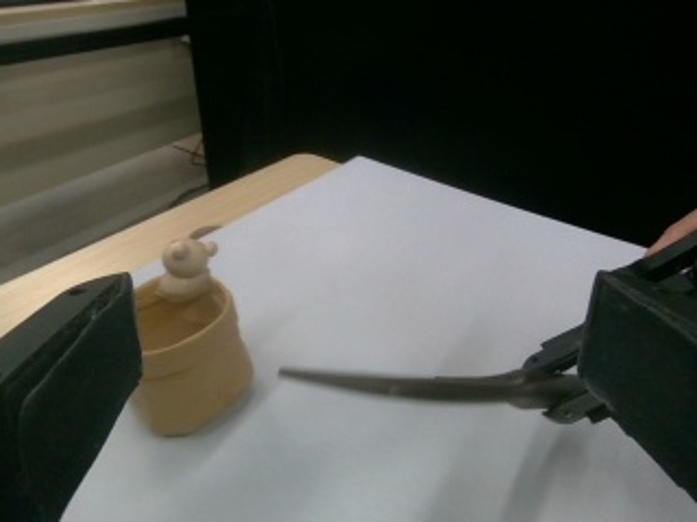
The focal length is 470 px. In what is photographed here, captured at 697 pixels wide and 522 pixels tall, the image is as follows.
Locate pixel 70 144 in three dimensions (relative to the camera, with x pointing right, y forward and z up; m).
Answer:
(-0.850, 1.377, 0.357)

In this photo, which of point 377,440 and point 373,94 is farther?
point 373,94

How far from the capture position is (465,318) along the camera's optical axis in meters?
0.394

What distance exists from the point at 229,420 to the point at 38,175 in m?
1.388

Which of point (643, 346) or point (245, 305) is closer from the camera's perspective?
point (643, 346)

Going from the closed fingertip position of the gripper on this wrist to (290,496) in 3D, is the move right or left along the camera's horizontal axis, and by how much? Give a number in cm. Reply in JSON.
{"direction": "left", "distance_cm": 3.3}

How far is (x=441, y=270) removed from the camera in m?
0.445

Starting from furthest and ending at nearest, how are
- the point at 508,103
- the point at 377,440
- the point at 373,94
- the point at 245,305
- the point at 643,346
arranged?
the point at 373,94 > the point at 508,103 > the point at 245,305 > the point at 377,440 > the point at 643,346

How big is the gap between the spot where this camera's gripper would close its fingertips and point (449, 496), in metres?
0.208

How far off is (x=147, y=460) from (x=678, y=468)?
27.2cm

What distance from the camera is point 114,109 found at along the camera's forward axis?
1.449 m

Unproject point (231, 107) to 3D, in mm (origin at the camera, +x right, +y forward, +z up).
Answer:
(-345, 1370, 453)

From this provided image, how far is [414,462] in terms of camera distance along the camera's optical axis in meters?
0.286

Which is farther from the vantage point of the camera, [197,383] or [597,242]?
[597,242]

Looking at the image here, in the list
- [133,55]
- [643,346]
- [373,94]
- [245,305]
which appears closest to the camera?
[643,346]

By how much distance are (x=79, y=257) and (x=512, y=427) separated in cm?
42.1

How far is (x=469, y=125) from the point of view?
3.499ft

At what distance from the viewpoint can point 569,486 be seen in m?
0.282

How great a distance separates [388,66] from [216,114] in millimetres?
522

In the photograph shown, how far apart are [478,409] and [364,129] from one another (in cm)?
105.9

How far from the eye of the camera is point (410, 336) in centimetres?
37.3

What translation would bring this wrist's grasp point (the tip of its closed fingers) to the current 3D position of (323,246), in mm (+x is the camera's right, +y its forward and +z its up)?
(-26, 350, 21)

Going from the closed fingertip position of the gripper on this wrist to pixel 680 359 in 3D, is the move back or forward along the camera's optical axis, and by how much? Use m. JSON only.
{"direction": "back", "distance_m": 0.040}

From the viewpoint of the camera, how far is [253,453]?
0.280 metres

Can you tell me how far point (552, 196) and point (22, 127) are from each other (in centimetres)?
137.6

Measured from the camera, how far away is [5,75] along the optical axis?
3.836ft

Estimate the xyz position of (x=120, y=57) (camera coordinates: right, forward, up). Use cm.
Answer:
(-70.3, 140.1, 63.0)
